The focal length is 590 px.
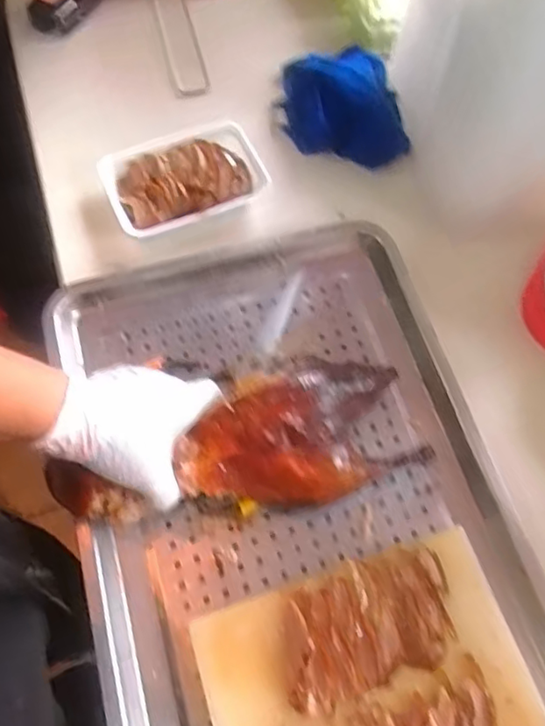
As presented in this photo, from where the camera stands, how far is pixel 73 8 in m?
0.736

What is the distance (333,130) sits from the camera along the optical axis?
68.4 cm

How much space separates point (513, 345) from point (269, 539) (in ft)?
1.063

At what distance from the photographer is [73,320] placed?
1.776 feet

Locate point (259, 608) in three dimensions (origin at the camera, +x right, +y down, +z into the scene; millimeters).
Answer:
(-10, 184, 445)

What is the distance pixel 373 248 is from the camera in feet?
1.870

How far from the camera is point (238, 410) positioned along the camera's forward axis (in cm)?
44.9

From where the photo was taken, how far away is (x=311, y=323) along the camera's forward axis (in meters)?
0.554

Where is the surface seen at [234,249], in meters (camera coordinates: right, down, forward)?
(-0.037, -0.112, 0.580)

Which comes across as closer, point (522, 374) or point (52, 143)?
point (522, 374)

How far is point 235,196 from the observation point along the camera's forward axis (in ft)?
2.083

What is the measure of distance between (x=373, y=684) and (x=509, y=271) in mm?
412

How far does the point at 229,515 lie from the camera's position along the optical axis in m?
0.487

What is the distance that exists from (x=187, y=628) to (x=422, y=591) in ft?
0.593

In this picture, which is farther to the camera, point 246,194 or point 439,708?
point 246,194

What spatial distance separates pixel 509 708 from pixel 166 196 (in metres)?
0.540

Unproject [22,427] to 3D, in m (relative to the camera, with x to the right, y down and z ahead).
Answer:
(-0.154, 0.040, 0.363)

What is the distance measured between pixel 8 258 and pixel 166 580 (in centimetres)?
111.0

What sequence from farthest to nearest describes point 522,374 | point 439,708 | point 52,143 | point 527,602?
1. point 52,143
2. point 522,374
3. point 527,602
4. point 439,708

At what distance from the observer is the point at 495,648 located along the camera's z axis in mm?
440

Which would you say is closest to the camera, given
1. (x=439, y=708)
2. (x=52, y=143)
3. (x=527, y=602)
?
(x=439, y=708)

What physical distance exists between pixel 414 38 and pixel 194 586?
22.68 inches

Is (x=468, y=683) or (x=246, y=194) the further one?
(x=246, y=194)
